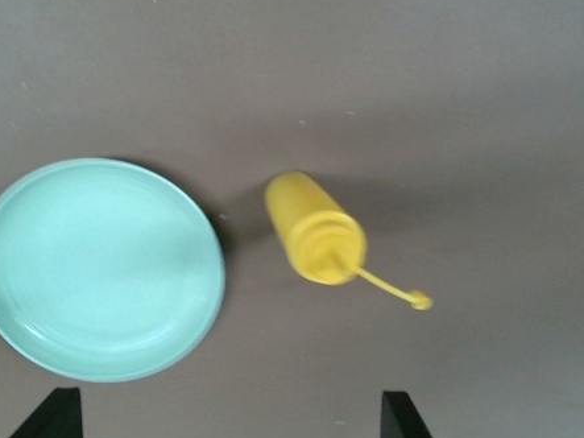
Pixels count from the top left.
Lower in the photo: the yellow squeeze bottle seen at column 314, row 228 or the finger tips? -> In the photo, the finger tips appear lower than the yellow squeeze bottle seen at column 314, row 228.
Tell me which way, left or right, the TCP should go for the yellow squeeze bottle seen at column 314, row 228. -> I'd say right.
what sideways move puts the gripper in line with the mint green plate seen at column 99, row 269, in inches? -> Something like 5.3in to the left.
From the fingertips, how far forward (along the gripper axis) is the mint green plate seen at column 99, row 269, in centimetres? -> It's 27.9cm.
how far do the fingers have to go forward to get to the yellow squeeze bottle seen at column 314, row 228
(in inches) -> Looks like 6.0in.
